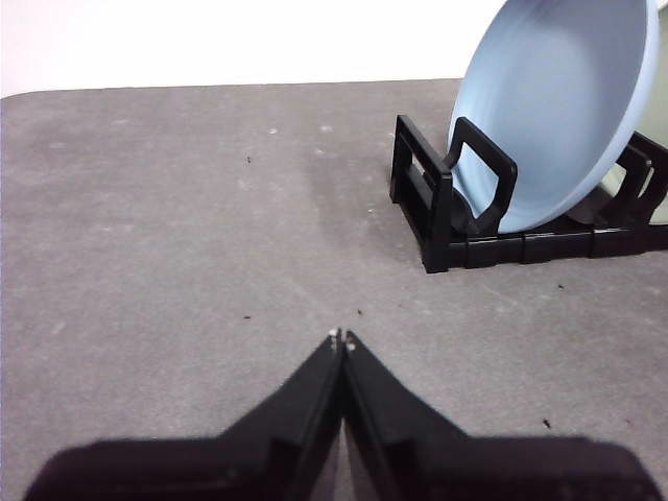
Depth check: is the blue plate @ (x=558, y=110) in front of the point at (x=8, y=86) from the camera's point of view?
Answer: yes
Work out which of the point at (x=277, y=173) and the point at (x=88, y=84) is closer to the camera.
Answer: point at (x=277, y=173)
is the point at (x=179, y=106) behind the point at (x=644, y=183) depth-wise
Answer: yes
The point at (x=146, y=191) or the point at (x=390, y=22), farther from camera?
Answer: point at (x=390, y=22)
Using depth, how far is the blue plate @ (x=558, y=110) from the point at (x=88, y=84)? Give it in inches. Just the number.
Answer: 24.4
